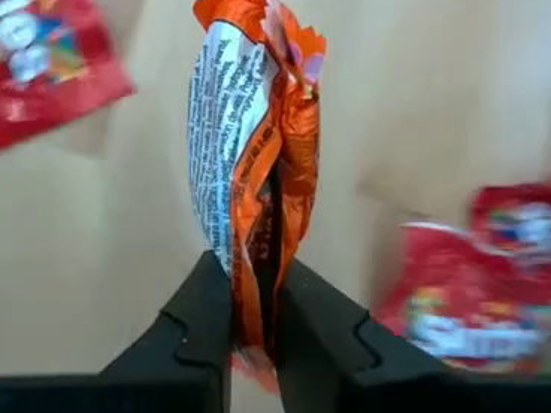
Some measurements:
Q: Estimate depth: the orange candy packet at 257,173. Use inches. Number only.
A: 3.2
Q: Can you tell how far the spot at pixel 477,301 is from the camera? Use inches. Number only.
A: 7.1
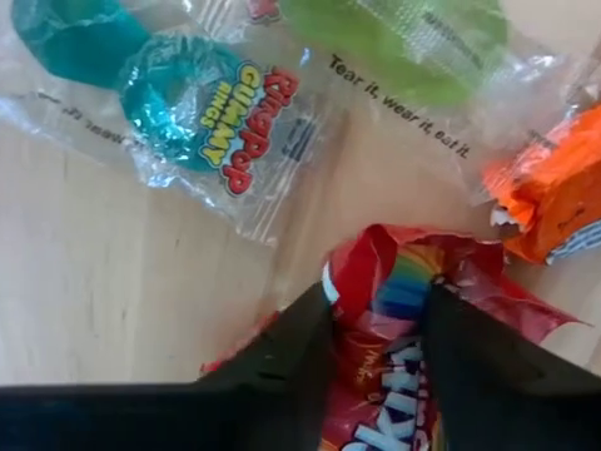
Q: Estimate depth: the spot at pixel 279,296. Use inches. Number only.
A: 4.3
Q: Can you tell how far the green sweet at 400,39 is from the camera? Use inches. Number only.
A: 3.2
